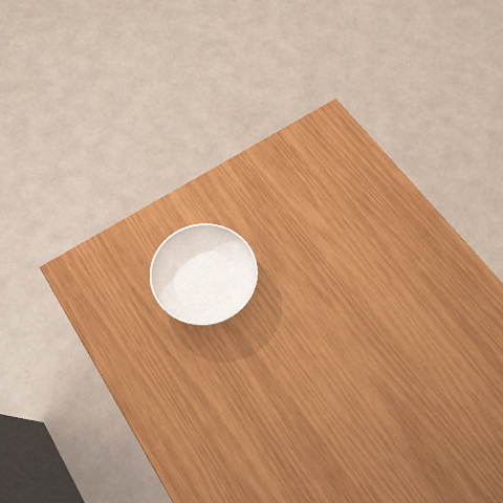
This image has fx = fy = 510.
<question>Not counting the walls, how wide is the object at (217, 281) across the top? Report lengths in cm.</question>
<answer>15</answer>
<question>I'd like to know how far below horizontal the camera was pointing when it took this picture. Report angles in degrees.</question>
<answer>68</answer>
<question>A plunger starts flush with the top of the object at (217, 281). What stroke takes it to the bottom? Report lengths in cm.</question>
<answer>4</answer>
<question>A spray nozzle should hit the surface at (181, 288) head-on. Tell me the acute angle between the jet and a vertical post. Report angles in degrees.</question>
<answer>0</answer>
